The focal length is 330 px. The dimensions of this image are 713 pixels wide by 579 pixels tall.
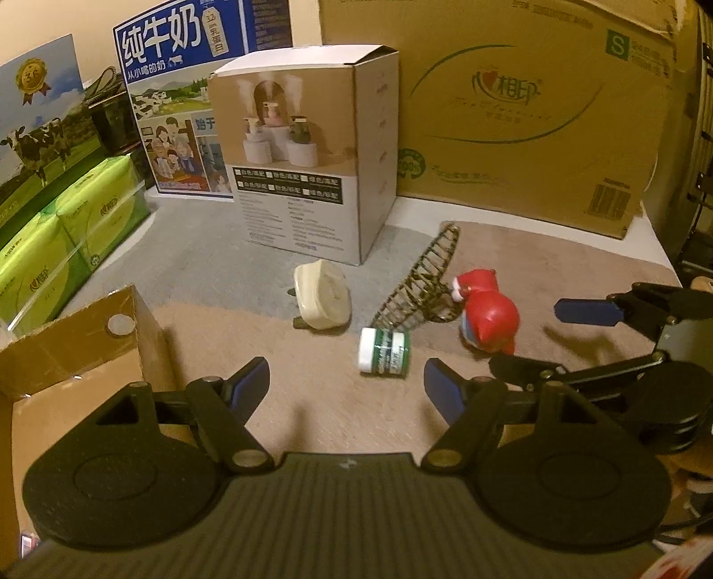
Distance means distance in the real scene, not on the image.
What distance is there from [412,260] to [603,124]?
0.870 feet

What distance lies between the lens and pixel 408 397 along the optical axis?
0.706 ft

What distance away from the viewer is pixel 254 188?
0.289 meters

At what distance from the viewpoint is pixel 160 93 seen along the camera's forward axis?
0.320 meters

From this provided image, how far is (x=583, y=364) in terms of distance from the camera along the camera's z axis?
21.7 cm

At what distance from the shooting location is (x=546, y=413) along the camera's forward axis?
7.1 cm

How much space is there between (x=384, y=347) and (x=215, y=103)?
0.238 metres

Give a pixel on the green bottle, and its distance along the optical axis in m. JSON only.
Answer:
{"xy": [384, 351], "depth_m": 0.212}

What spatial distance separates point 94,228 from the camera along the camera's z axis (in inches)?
12.24

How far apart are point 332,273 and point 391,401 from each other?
10.5 cm

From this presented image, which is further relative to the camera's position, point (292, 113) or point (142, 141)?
point (142, 141)

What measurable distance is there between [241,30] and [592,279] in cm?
44.3

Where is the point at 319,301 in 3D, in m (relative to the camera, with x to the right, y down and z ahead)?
(-0.019, 0.014, 0.234)

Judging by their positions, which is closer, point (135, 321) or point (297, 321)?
point (135, 321)

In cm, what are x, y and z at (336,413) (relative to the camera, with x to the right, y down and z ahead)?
(-0.7, 8.8, 20.9)

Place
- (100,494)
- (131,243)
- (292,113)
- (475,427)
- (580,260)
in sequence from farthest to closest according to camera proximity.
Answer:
1. (131,243)
2. (580,260)
3. (292,113)
4. (475,427)
5. (100,494)

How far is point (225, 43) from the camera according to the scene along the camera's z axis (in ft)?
0.855

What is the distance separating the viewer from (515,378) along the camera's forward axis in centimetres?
17.3
